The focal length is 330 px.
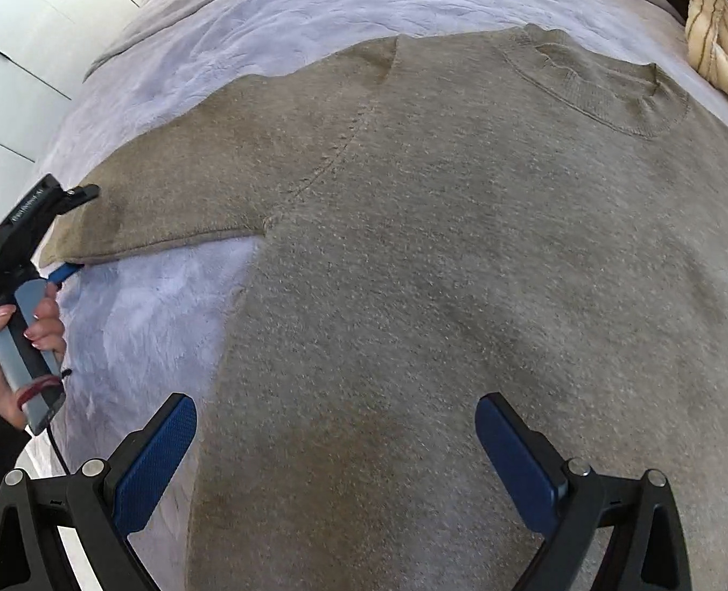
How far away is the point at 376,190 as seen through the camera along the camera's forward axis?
0.191 m

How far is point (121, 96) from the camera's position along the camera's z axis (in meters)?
0.357

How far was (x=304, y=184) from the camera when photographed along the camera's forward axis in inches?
8.13

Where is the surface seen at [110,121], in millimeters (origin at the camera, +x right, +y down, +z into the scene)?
(-376, -270, 341)

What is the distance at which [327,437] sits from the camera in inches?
6.32

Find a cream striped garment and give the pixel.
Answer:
(720, 48)

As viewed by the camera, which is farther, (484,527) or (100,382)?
(100,382)

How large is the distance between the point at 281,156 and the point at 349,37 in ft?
0.482

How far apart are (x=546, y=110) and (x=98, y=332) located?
405mm

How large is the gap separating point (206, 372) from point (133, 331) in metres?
0.091

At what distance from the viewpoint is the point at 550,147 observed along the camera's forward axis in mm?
164

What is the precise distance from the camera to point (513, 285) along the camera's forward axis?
0.157 meters

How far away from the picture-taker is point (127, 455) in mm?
64

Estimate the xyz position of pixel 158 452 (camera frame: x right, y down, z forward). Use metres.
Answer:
(-0.058, 0.046, 0.074)

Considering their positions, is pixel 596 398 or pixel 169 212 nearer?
pixel 596 398

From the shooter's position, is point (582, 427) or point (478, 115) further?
point (478, 115)

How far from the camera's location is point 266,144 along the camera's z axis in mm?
226

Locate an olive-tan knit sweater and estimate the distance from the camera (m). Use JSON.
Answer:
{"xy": [451, 269], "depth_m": 0.168}

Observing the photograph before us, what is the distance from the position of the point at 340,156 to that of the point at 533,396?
7.15 inches
